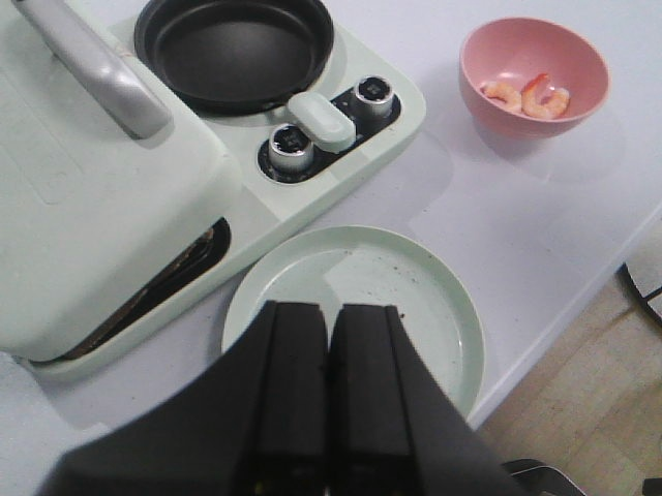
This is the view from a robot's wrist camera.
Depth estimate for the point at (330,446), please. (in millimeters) 75 mm
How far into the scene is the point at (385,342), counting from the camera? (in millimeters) 98 mm
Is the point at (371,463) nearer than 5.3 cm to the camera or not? no
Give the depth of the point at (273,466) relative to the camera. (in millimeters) 71 mm
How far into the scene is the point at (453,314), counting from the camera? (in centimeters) 38.5 cm
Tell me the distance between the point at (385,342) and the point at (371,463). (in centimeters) 3.0 cm
